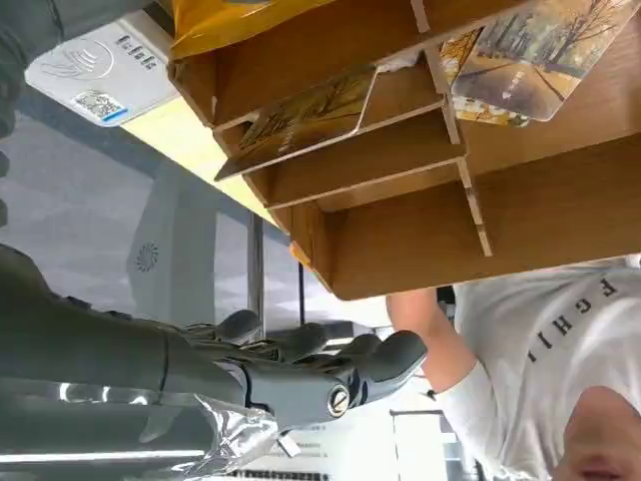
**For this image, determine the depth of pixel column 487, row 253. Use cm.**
~23.7 cm

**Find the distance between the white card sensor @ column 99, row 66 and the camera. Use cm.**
~22.2 cm

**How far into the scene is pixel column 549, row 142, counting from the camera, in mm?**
~239 mm

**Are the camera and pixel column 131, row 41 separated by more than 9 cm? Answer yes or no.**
Yes

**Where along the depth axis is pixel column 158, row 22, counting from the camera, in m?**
~0.214 m

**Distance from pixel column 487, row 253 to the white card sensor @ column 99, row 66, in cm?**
~22.9 cm

